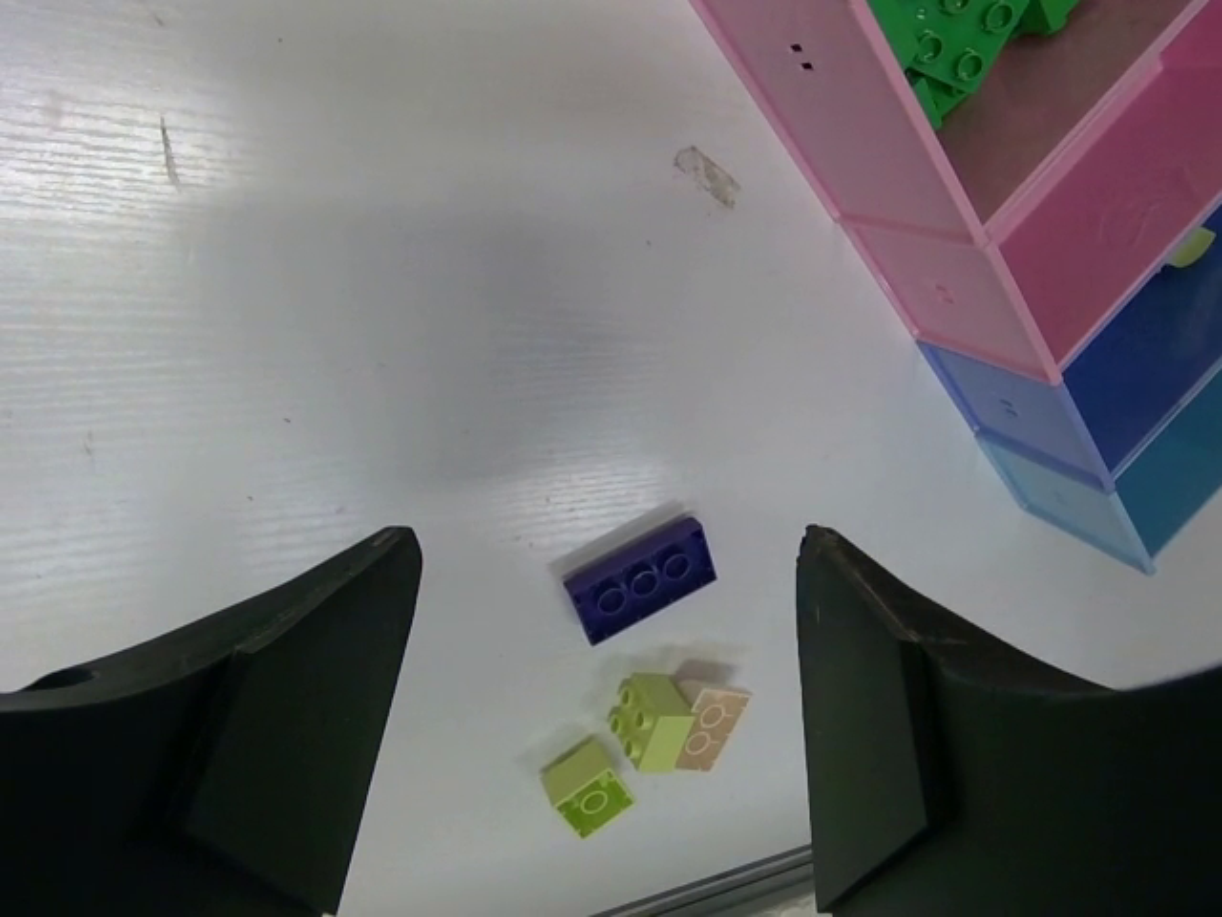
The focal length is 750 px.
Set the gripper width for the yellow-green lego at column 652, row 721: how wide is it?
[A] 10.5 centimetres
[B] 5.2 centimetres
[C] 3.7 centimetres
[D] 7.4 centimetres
[C] 3.7 centimetres
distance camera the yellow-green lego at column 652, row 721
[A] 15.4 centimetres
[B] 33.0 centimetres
[B] 33.0 centimetres
